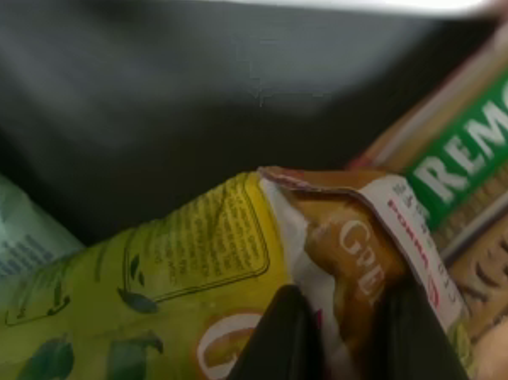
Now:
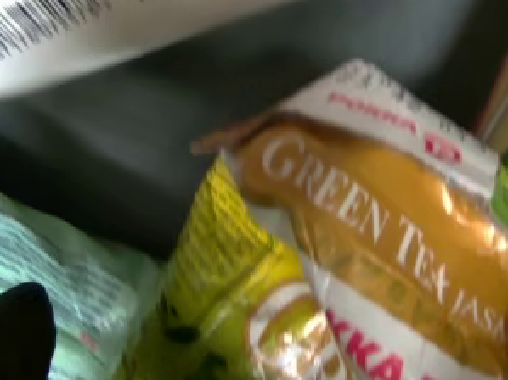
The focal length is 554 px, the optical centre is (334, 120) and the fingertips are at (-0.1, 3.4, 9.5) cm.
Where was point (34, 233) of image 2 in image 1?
out of view
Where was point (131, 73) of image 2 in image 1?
[75, 8]
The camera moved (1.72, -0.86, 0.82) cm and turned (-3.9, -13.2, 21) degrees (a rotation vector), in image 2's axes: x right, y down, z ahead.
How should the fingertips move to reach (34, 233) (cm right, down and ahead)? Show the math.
Match in image 1: out of view, so can't triangulate
Depth ≈ 13.1 cm
Right of the camera = (x − centre x) × depth / focal length = (34 − 334) × 13.1 / 554 = -7.1 cm
Down from the camera = (y − centre y) × depth / focal length = (233 − 120) × 13.1 / 554 = 2.7 cm
From the fingertips = (right, down, depth) − fingertips = (-7.1, 2.7, 13.1) − (-0.1, 3.4, 9.5) = (-7.0, -0.7, 3.6) cm
Would closing now pinch that exact spot? no
